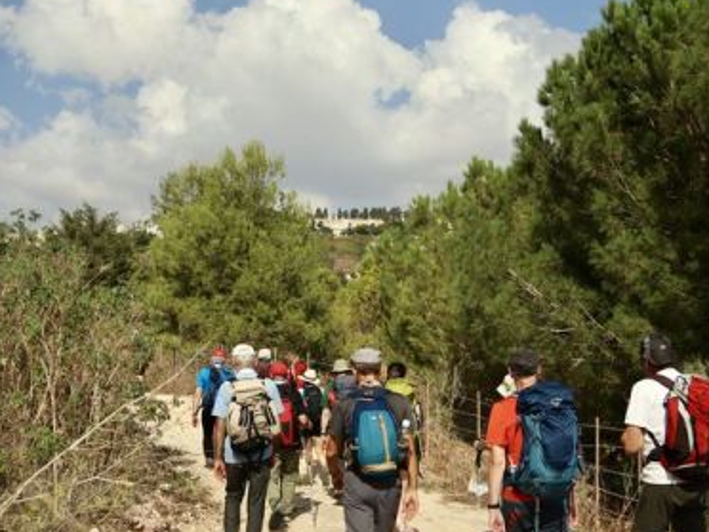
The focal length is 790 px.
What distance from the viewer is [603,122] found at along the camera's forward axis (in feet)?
28.8

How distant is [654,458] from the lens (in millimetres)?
4762

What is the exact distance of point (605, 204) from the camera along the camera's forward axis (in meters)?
8.63

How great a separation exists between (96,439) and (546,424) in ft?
14.5

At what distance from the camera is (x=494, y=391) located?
15.0m

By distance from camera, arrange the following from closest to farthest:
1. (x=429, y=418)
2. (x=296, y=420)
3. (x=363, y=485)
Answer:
(x=363, y=485)
(x=296, y=420)
(x=429, y=418)

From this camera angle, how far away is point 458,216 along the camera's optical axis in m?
16.7

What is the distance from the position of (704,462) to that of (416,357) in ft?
46.4

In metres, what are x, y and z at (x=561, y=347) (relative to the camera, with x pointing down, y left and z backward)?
(0.98, -2.45, -9.48)

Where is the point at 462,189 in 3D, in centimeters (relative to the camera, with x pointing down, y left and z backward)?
(-187, -264, -1966)

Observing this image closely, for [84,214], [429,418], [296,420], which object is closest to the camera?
[296,420]

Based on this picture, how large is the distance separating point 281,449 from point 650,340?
14.8 feet

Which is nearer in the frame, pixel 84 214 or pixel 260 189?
pixel 260 189

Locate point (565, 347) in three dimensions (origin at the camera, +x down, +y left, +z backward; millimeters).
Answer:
(975, -2482, -9421)

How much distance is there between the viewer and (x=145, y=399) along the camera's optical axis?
25.3 ft

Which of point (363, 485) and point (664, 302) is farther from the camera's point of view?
point (664, 302)

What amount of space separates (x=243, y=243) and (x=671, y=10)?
54.0ft

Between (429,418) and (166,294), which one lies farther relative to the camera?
(166,294)

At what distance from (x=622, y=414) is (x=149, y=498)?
18.4ft

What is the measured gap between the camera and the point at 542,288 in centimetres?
1000

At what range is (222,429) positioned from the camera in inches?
255

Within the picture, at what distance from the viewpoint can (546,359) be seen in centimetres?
978

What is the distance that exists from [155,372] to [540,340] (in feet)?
22.1
